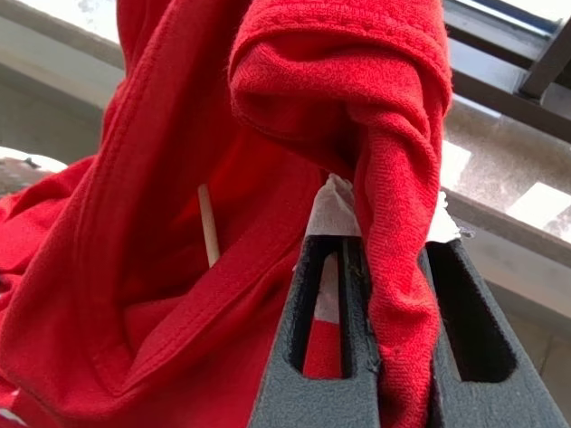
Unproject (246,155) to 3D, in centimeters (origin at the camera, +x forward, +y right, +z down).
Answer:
(13.8, -0.9, -1.4)

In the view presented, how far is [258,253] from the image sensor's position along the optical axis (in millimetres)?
131

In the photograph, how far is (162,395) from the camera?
0.158m

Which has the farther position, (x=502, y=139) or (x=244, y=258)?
(x=502, y=139)

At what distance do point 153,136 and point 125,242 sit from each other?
33 millimetres

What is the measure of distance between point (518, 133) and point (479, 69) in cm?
8.1

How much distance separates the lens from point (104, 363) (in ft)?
0.557

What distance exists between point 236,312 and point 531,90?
464mm

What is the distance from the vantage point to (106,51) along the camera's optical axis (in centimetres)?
59.7

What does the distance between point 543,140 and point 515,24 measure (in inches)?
4.54

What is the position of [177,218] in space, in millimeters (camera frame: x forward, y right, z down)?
(148, -26, 1)

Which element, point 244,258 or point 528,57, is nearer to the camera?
point 244,258

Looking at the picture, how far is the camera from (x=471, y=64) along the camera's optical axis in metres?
0.535

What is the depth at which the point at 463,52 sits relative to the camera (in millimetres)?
545

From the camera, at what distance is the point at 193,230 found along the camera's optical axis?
0.497 feet

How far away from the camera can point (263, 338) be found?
0.452 ft

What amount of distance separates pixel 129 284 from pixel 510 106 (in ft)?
1.508

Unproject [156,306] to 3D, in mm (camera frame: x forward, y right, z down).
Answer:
(160, -34, 25)

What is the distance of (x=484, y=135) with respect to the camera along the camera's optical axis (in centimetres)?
57.5

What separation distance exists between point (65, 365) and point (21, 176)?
38.6 centimetres
